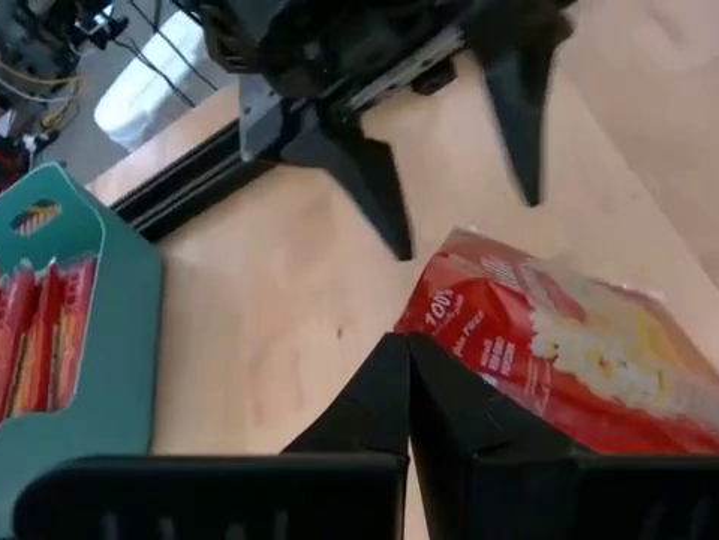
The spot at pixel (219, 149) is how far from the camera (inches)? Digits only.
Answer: 18.2
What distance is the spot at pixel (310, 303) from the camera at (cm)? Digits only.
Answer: 34.5
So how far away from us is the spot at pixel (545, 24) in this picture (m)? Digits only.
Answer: 0.191
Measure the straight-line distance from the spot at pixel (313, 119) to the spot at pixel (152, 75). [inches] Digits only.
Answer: 46.1
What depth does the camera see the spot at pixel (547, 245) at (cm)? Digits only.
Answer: 27.1
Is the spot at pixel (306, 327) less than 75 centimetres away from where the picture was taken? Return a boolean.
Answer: True
